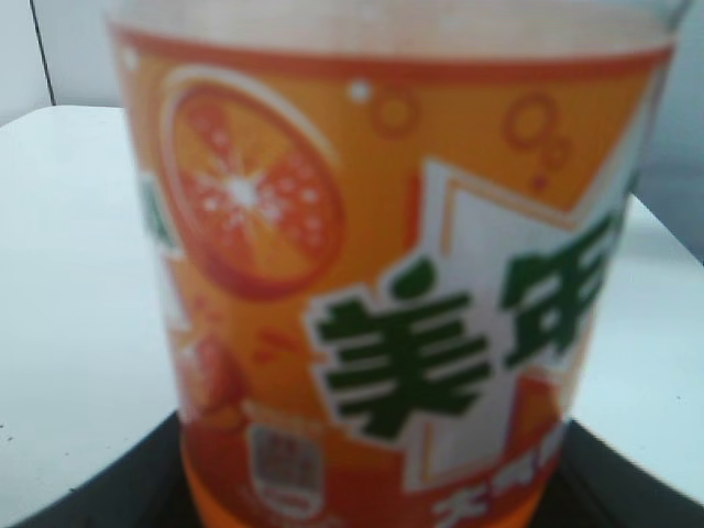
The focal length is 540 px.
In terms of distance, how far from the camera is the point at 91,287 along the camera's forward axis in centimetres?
28.3

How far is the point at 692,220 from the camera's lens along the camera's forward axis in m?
0.556

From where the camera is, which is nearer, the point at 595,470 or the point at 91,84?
the point at 595,470

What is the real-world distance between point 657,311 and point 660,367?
48mm

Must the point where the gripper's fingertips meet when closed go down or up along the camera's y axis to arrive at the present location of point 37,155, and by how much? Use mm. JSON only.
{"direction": "up", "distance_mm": 111}

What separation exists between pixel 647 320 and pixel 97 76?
56.0 cm

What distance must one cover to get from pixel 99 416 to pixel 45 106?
504 mm

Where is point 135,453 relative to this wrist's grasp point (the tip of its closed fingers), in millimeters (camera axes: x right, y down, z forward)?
(-35, -4, -37)

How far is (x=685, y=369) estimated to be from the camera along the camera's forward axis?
0.797 feet

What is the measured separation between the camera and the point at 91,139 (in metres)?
0.497

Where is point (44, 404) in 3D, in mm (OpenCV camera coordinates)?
(-118, 61, 210)

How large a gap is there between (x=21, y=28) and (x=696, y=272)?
2.066ft

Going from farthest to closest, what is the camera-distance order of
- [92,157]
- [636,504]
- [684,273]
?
[92,157], [684,273], [636,504]

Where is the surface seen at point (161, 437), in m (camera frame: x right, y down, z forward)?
(-0.031, 0.031, 0.090)

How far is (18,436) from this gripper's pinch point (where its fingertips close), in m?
0.149

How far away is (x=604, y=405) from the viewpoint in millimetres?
221

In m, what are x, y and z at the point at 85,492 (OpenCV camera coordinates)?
(-0.036, 0.034, 0.075)

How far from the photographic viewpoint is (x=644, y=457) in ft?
0.653

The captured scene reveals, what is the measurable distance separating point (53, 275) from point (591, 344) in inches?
10.88

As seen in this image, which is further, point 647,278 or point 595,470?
point 647,278

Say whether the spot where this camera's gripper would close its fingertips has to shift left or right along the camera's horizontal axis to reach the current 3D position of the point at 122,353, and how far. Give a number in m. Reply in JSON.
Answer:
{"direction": "left", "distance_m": 0.103}

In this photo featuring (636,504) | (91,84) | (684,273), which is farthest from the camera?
(91,84)

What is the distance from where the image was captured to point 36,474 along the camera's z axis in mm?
183

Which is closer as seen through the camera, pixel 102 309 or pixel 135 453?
pixel 135 453

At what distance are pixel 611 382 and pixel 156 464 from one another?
0.208 m

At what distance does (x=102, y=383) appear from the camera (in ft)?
0.726

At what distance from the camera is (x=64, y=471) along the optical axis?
18.5cm
